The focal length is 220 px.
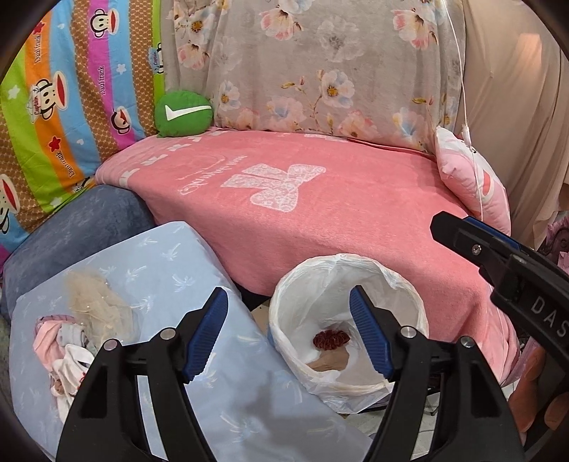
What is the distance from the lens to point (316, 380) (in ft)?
0.71

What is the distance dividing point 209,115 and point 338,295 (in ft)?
3.85

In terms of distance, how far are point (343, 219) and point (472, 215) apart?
1.622 ft

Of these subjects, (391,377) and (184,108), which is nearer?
(391,377)

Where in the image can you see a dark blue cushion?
[71, 227]

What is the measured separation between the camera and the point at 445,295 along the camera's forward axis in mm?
335

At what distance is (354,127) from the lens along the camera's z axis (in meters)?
0.86

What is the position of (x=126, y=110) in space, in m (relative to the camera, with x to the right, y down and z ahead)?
(-0.827, -0.618, 0.746)

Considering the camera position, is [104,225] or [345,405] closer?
[345,405]

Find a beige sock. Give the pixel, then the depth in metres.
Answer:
(329, 363), 0.427 metres

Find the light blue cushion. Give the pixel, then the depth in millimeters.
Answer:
(160, 256), 398 millimeters

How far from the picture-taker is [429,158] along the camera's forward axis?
2.543 ft

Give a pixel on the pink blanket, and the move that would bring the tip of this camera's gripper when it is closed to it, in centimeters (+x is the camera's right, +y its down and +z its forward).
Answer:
[302,199], offset (3.1, -11.0, 36.8)

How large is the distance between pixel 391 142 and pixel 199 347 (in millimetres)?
994

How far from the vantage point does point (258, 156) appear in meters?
0.72

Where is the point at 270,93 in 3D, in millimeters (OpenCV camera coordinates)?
(-91, -664, 890)

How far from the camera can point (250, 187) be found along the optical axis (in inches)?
20.94

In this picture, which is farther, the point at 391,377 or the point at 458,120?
the point at 458,120

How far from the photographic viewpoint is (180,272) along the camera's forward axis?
370mm

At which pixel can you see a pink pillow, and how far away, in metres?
[469, 181], 0.454 metres

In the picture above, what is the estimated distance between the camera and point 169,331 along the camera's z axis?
7.5 centimetres

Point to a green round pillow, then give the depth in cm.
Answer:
(183, 114), 98.1 cm

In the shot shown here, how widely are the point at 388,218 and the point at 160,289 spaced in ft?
1.58
